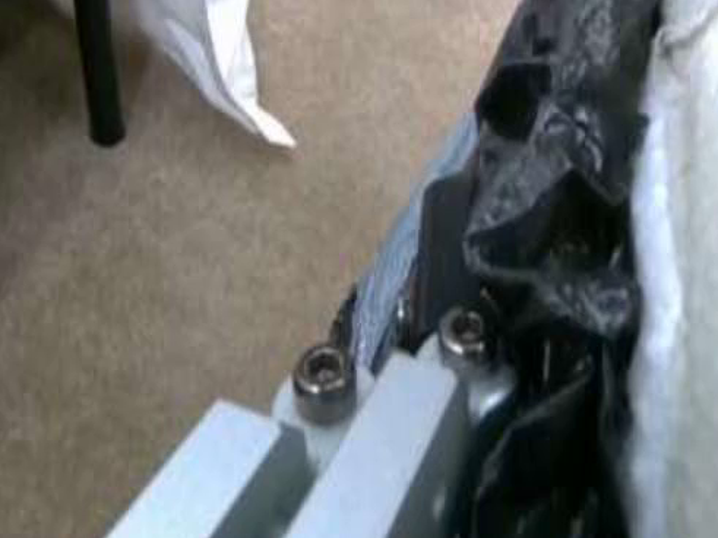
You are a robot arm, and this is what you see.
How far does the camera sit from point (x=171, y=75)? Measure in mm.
674 mm.

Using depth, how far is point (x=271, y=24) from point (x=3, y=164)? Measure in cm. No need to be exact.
25 cm.

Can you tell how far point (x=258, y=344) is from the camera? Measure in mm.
546 mm.

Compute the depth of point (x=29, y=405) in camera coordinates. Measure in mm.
508 mm.

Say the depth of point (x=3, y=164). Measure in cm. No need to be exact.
60 cm.

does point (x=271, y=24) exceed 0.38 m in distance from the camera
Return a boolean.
True

